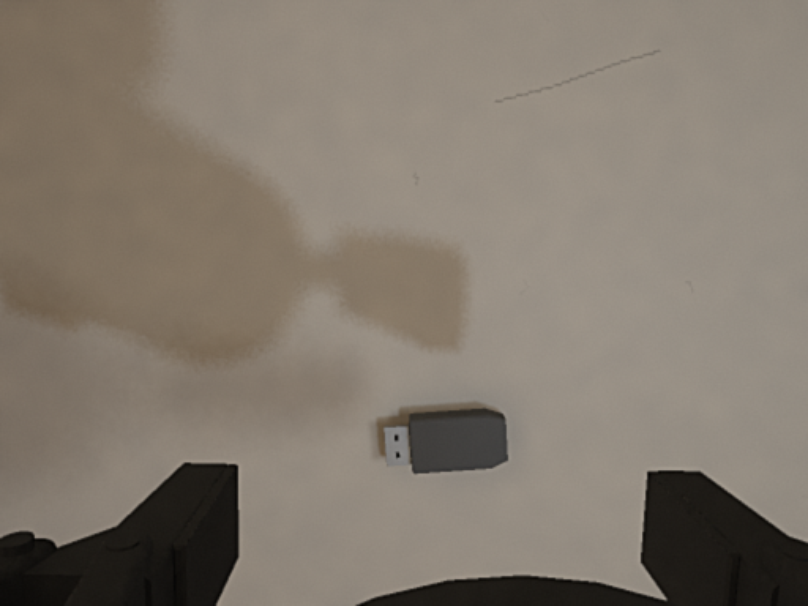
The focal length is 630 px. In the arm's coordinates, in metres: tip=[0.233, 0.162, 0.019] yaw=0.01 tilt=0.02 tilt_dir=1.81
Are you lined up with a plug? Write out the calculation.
Plug: pixel (448, 441)
Going straight down, the gripper lands at: (423, 389)
Offset right in the image ≈ 0.009 m
Offset up in the image ≈ -0.015 m
Image right, in the arm's axes = (cos(yaw), sin(yaw)) = (cos(0.01), sin(0.01)) = (1.000, 0.010)
Image up, in the arm's axes = (-sin(yaw), cos(yaw)) = (-0.010, 1.000)
Move = offset right × image right + offset up × image up = 0.009 × (1.000, 0.010) + (-0.015) × (-0.010, 1.000) = (0.009, -0.015) m
Target = tip + move = (0.233, 0.162) + (0.009, -0.015) = (0.242, 0.147) m
Distance to move = √(0.009² + (-0.015)²) = 0.017 m
Lined up (within 0.02 m)? 0.017 < 0.02, so yes
